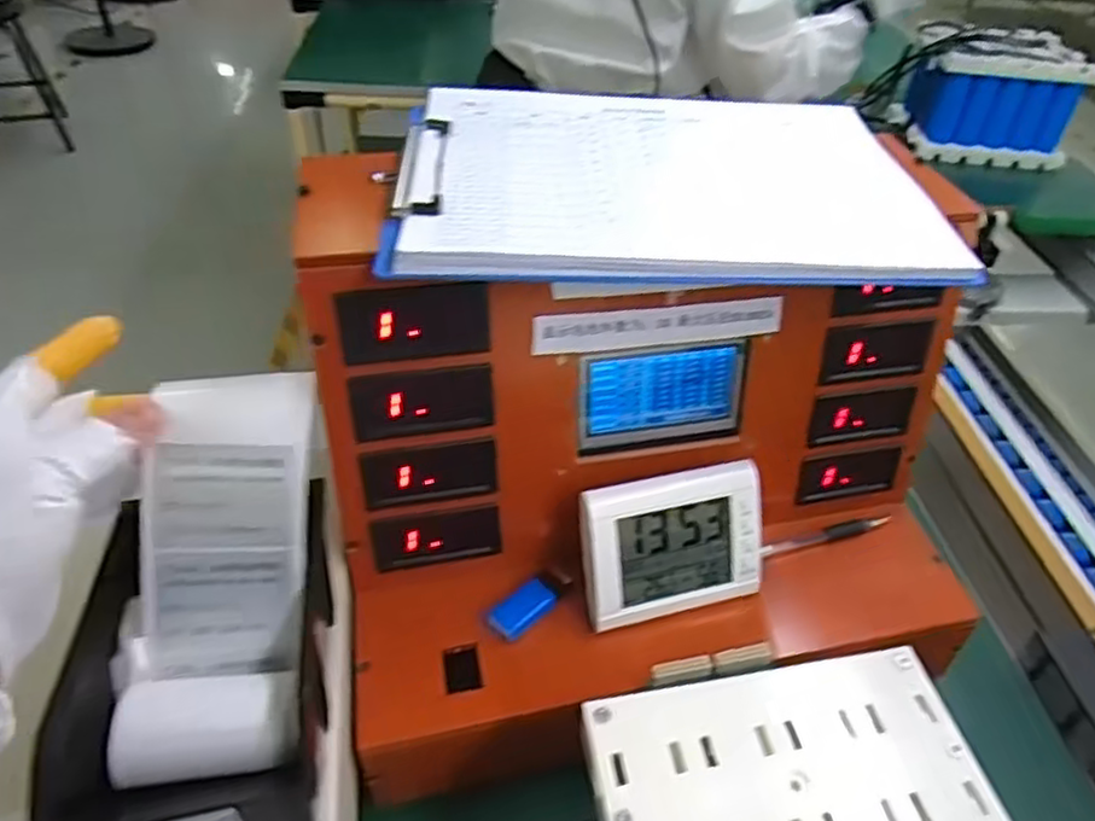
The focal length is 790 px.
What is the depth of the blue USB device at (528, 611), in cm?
49.3
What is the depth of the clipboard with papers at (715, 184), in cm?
47.3
